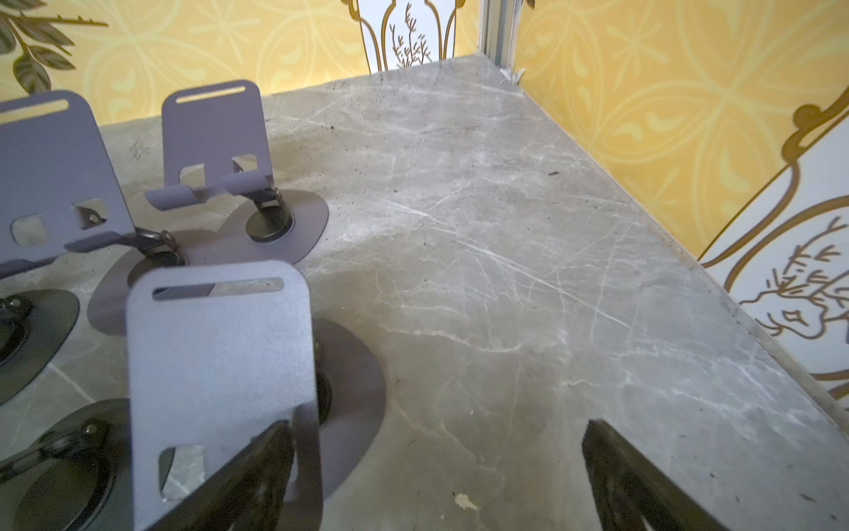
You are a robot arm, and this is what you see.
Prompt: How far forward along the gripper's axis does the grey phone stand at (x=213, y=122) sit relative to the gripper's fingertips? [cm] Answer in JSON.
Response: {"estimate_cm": 13.0}

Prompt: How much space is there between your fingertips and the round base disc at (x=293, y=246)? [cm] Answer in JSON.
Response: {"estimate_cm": 17.7}

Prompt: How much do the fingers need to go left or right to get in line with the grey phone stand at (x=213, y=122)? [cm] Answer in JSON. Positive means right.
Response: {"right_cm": -13.2}

